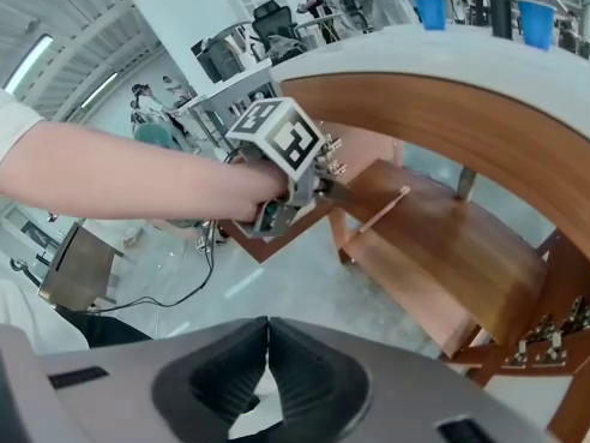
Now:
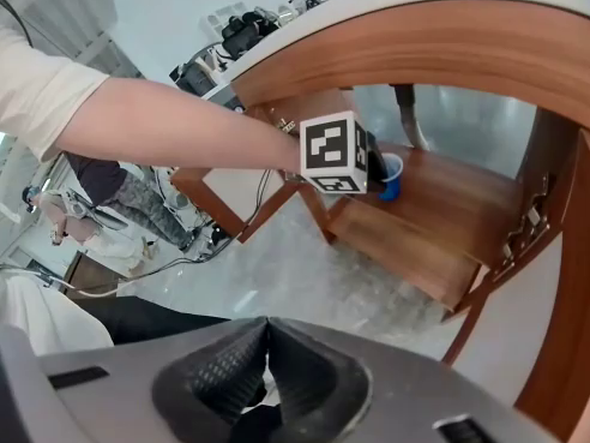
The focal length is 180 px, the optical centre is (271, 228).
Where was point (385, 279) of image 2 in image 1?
[392, 310]
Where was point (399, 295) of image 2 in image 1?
[402, 329]
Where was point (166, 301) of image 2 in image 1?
[161, 289]
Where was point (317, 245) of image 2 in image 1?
[328, 262]
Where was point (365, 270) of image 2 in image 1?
[373, 297]
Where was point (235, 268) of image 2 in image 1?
[239, 269]
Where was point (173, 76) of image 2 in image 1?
[195, 50]
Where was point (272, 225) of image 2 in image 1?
hidden
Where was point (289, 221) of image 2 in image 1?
hidden
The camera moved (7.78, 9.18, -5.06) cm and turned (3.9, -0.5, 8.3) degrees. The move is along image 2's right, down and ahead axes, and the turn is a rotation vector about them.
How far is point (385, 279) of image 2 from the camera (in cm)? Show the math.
Match in image 1: (392, 310)
Lens distortion: too large to triangulate
Estimated depth: about 62.2 cm
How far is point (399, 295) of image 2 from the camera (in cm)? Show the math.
Match in image 1: (402, 329)
Lens distortion: too large to triangulate
Estimated depth: about 55.9 cm
